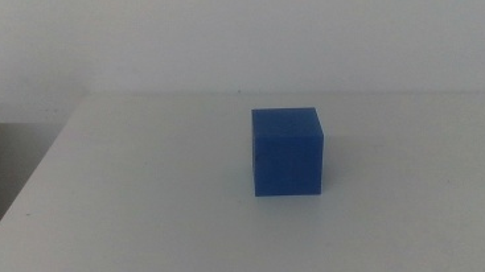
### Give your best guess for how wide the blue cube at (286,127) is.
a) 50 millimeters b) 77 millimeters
a

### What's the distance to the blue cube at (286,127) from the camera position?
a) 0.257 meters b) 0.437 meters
b

